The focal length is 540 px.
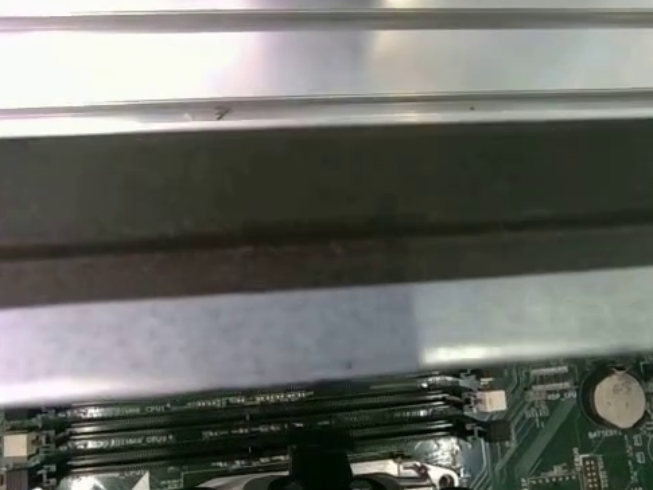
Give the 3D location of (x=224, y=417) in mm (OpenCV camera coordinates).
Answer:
(-34, 57, 172)

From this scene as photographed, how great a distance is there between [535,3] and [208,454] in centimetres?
24.2

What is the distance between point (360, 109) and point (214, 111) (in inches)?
2.49

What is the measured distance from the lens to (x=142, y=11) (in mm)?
220

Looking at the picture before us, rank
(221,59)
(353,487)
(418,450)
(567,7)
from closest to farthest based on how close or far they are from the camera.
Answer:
(353,487)
(418,450)
(221,59)
(567,7)

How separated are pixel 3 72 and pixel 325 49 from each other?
0.14 metres

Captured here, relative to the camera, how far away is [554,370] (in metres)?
0.20

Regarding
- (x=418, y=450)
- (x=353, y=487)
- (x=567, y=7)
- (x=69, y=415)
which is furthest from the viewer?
(x=567, y=7)

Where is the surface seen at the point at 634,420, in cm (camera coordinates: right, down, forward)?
(11.1, 6.4, 20.0)

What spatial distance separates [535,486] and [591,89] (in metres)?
0.18

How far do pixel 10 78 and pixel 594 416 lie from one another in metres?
0.26

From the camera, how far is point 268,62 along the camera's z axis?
0.23m

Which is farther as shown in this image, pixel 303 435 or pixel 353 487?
pixel 303 435

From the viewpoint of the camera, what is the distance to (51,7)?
0.691 feet

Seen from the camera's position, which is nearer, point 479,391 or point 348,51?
point 479,391

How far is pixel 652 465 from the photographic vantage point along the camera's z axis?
20.5 cm

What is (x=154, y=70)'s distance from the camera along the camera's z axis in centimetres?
22.0

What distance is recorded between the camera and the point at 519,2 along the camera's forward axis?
255 mm

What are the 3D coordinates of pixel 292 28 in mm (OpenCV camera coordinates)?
(-15, -95, 233)

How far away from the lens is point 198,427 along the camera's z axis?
17.0 cm

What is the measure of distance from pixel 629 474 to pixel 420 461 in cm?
8.1

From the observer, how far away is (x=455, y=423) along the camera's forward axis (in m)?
0.18

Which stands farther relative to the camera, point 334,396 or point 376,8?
point 376,8
